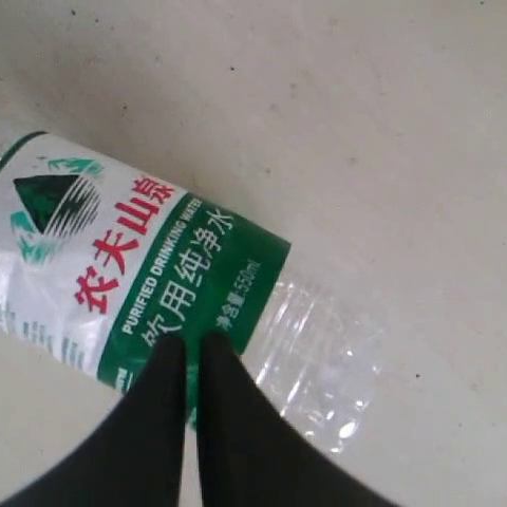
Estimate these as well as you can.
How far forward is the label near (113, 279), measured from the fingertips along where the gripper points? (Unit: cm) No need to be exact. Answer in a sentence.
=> It's 5 cm.
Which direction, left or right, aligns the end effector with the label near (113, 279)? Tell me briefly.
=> Easy: left.
